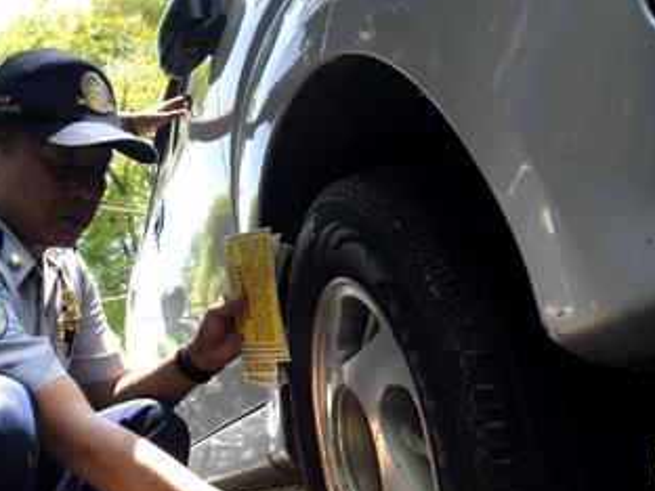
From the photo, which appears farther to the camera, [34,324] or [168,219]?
[168,219]

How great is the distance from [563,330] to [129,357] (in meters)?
2.71

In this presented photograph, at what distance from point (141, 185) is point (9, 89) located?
1809cm

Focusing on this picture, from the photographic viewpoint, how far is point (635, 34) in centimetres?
117

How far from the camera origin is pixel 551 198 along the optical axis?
1.23 m

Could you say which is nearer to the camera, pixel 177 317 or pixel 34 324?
pixel 34 324

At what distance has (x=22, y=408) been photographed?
5.91 feet

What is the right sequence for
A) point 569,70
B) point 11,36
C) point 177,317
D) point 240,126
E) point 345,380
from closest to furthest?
1. point 569,70
2. point 345,380
3. point 240,126
4. point 177,317
5. point 11,36

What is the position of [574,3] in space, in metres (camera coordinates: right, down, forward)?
(0.25, -0.24, 1.21)

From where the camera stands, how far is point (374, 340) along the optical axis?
1660 mm

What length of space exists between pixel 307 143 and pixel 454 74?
1.85ft

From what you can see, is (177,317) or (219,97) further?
(177,317)

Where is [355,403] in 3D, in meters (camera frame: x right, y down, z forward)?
(0.04, 0.24, 1.79)

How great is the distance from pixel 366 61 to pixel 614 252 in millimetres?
565

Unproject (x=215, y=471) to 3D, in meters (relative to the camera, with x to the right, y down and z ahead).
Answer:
(-0.25, 0.50, 2.62)

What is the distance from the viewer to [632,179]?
3.81 ft

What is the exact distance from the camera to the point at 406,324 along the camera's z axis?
150 cm

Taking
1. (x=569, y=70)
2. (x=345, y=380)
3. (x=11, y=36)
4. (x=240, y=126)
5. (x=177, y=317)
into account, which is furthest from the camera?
(x=11, y=36)

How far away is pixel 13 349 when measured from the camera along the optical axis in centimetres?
186

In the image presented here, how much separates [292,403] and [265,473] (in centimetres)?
47

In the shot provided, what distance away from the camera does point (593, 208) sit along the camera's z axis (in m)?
1.19

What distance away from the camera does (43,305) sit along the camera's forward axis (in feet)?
7.16

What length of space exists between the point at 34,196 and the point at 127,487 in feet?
1.84
